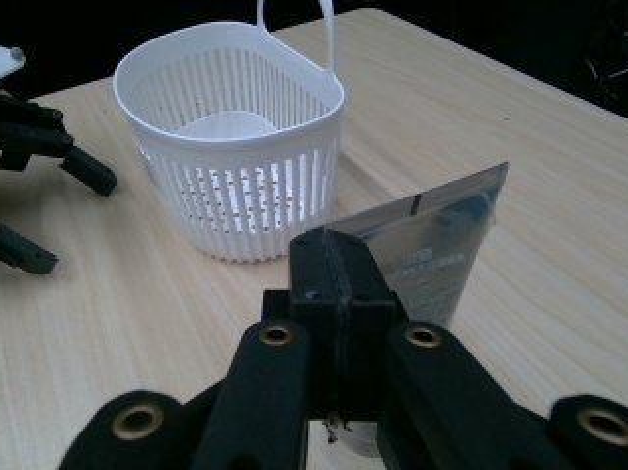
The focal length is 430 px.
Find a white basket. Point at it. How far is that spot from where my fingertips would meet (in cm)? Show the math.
Where the fingertips would meet: at (315, 257), depth ≈ 11.2 cm
White basket: at (232, 103), depth ≈ 35.8 cm
Ahead = object depth - fingertip depth = 35.8 - 11.2 = 24.6 cm
Right of the fingertips ≈ -5.0 cm
Down from the fingertips ≈ -11.4 cm
Distance = √(ahead² + right² + down²) = √(24.6² + (-5.0)² + (-11.4)²) = 27.6 cm
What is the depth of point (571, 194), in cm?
31.8
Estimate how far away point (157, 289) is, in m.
0.276
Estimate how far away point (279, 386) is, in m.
0.059
